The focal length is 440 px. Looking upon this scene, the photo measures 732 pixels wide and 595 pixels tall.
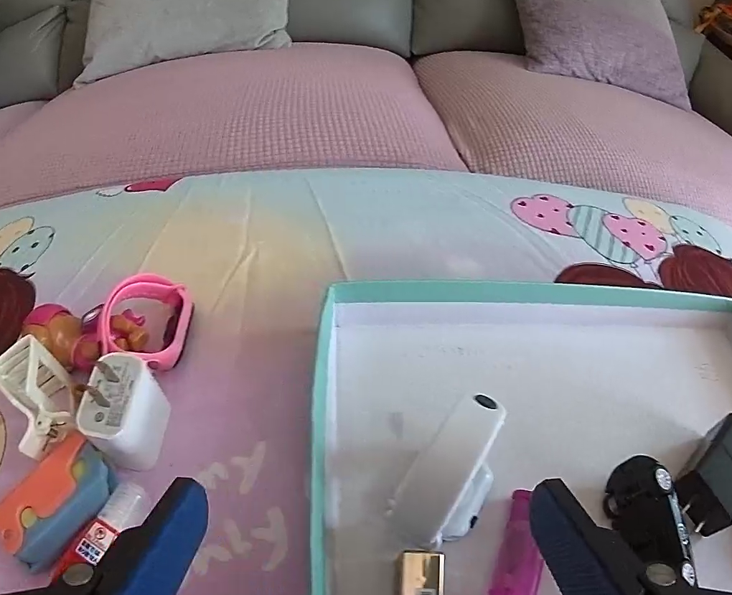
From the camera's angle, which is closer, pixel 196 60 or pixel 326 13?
pixel 196 60

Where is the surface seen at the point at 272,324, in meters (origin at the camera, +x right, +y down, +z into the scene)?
(-0.052, 0.014, 0.240)

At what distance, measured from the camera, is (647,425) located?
196mm

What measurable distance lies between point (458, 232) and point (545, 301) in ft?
0.301

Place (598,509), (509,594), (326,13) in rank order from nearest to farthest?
(509,594), (598,509), (326,13)

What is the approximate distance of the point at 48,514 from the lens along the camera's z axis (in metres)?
0.141

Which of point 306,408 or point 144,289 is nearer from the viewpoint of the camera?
point 306,408

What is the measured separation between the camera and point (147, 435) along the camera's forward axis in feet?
0.573

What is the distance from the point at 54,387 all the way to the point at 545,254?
0.312m

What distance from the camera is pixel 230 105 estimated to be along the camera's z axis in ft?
1.585

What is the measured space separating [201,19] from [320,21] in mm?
231

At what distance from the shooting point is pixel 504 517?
16.5 cm

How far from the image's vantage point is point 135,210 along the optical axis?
1.041 feet

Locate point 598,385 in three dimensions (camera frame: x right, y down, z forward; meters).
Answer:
(0.127, 0.044, 0.213)

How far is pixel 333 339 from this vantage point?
0.216 meters

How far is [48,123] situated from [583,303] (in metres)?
0.730

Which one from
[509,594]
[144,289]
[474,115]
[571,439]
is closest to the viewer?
[509,594]

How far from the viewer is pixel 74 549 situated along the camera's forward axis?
0.133 m

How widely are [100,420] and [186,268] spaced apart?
13.1 centimetres

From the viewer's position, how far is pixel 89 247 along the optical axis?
285 millimetres

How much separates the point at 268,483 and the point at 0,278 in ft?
0.915

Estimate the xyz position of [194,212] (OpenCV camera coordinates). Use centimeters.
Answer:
(-12.8, -6.8, 31.2)

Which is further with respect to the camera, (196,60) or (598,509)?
(196,60)
